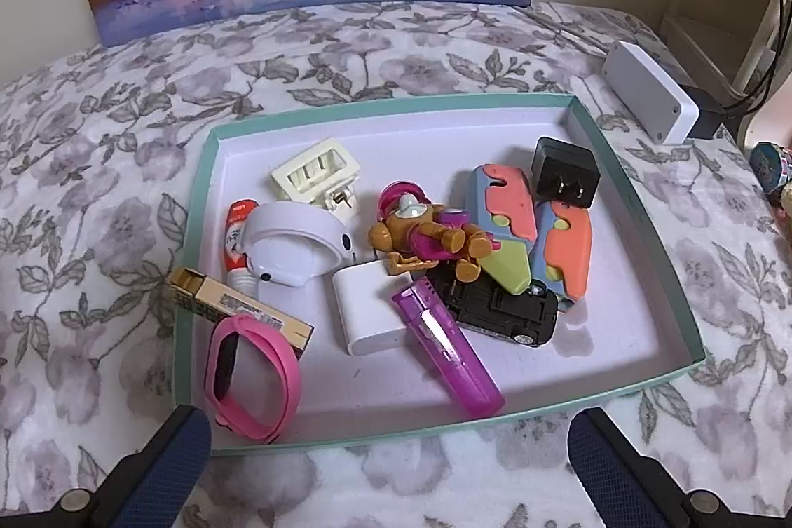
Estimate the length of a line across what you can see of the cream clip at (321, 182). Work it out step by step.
Actual span ≈ 5.4 cm
Edges: (302, 152), (345, 221)
Span in the image = √((345 - 302)² + (221 - 152)²) = 81 px
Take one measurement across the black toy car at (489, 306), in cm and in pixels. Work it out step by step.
Actual span ≈ 2.9 cm
Edges: (483, 333), (495, 280)
Span in the image = √((495 - 483)² + (333 - 280)²) = 54 px
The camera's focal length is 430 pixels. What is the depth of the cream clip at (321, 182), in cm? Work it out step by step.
Distance from the camera = focal length × actual span / span in the image = 430 × 5.4 / 81 = 28.7 cm
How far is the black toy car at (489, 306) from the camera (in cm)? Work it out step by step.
Distance from the camera = focal length × actual span / span in the image = 430 × 2.9 / 54 = 23.1 cm
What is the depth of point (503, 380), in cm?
22.7
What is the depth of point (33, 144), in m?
0.36
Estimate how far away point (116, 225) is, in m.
0.29
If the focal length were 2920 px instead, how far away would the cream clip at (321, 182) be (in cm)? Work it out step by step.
Distance from the camera = focal length × actual span / span in the image = 2920 × 5.4 / 81 = 194.7 cm
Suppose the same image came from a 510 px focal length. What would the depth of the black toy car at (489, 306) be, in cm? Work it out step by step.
Distance from the camera = focal length × actual span / span in the image = 510 × 2.9 / 54 = 27.4 cm
